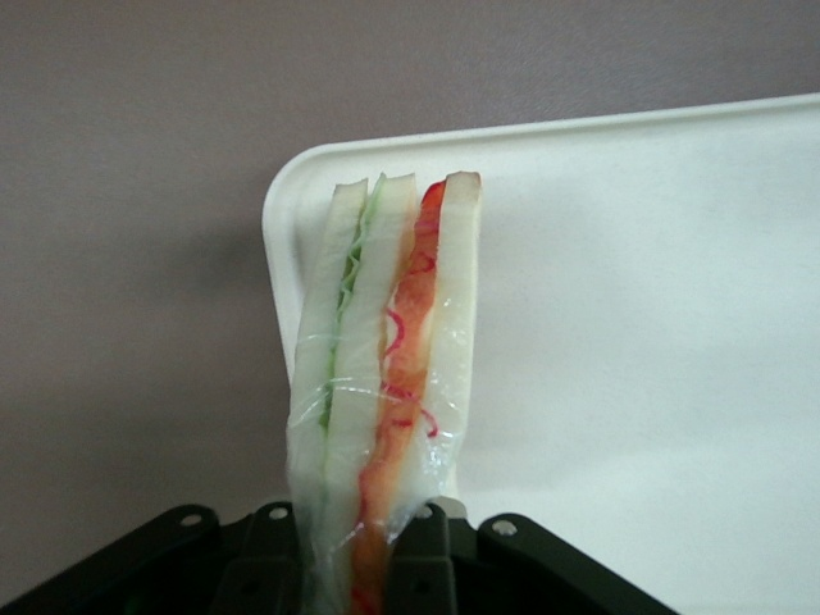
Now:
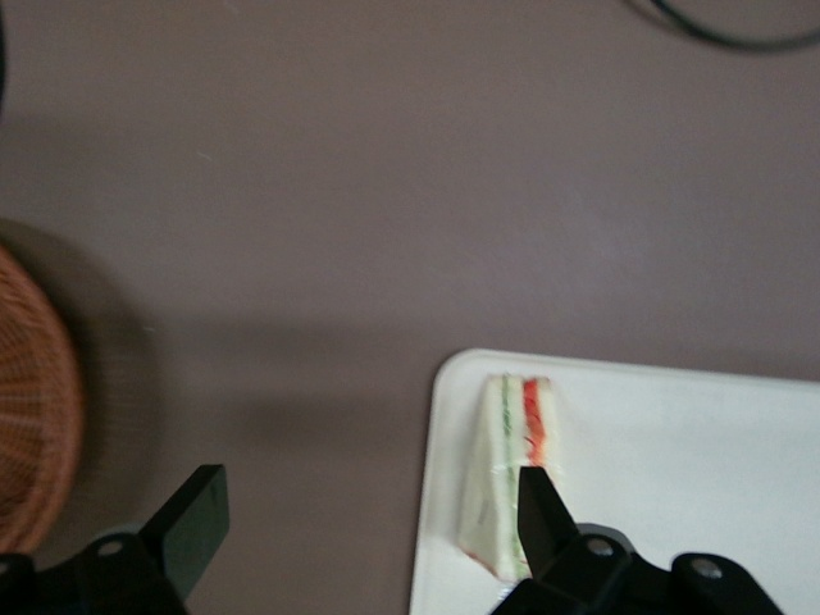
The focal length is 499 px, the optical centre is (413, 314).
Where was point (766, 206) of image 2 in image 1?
out of view
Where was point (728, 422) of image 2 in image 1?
out of view
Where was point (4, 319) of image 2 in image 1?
out of view
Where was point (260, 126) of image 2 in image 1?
out of view
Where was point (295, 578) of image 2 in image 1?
hidden
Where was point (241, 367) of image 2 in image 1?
out of view
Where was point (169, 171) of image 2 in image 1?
out of view
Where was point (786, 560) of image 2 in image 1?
out of view
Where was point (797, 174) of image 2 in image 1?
out of view
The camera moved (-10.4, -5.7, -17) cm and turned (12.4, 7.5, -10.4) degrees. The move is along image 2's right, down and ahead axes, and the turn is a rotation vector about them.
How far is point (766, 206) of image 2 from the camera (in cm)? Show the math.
Match in image 1: out of view, so can't triangulate
Depth ≈ 38.6 cm
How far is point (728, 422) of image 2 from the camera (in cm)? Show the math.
Match in image 1: out of view, so can't triangulate
Depth ≈ 39.1 cm
